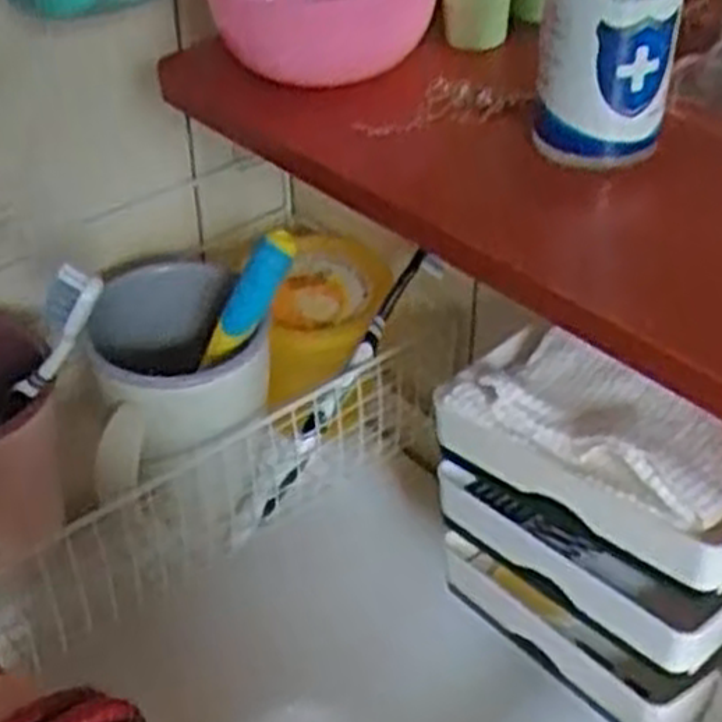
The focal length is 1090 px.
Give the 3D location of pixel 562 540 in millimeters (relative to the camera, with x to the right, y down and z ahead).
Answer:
(80, 72, 439)

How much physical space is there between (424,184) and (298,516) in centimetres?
20.5

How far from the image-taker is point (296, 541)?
1.705ft

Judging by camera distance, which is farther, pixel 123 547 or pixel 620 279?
pixel 123 547

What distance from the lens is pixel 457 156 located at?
367mm

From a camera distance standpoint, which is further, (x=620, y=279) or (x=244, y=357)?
(x=244, y=357)

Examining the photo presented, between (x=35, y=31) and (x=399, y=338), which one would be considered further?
(x=399, y=338)

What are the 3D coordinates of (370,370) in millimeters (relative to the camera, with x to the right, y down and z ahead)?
(4, 4, 496)

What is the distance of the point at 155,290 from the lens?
0.49 m

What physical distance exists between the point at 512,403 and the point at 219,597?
195 millimetres

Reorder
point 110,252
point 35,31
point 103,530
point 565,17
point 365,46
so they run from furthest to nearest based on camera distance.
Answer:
1. point 110,252
2. point 103,530
3. point 35,31
4. point 365,46
5. point 565,17

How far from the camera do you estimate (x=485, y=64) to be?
400mm

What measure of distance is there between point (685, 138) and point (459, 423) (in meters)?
0.13

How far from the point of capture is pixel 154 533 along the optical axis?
0.49 metres

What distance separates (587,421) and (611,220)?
8.6 centimetres

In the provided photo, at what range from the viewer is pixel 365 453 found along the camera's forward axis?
53.2 cm

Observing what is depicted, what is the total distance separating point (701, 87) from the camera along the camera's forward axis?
363 millimetres

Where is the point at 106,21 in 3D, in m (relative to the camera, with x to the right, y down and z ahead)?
(-0.098, -0.131, 0.417)

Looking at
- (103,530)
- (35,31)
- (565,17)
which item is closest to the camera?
(565,17)

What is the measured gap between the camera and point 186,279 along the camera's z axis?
0.49 metres

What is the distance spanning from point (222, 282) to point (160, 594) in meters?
0.15

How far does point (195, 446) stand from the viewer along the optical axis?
466 millimetres

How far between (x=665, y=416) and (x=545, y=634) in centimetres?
12.0
